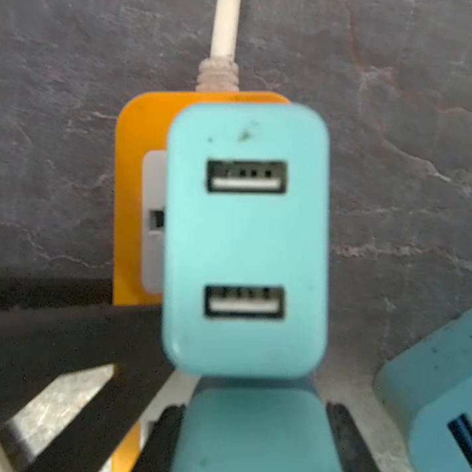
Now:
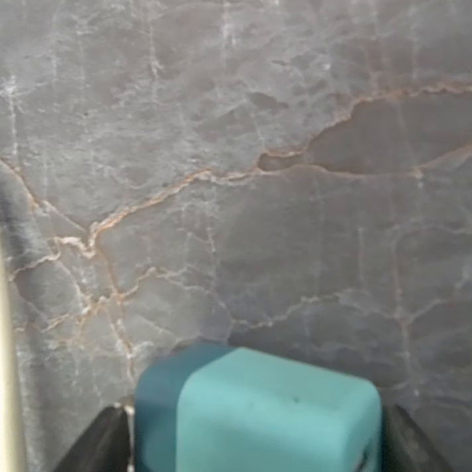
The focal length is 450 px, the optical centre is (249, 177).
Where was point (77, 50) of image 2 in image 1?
out of view
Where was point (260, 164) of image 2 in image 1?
out of view
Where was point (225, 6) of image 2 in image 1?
out of view
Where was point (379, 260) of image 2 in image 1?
out of view
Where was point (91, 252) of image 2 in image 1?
out of view
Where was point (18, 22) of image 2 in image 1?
out of view
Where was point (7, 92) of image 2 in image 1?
out of view
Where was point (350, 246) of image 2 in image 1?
out of view
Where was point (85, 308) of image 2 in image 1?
out of view
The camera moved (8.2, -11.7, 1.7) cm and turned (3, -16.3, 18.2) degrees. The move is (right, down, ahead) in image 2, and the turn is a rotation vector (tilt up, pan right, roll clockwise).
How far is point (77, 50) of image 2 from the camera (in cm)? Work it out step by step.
Same point in image 1: out of view, so can't triangulate
Depth by eye: about 13.2 cm
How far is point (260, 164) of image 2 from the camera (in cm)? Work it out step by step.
Same point in image 1: out of view, so can't triangulate
Depth by eye: about 11.2 cm
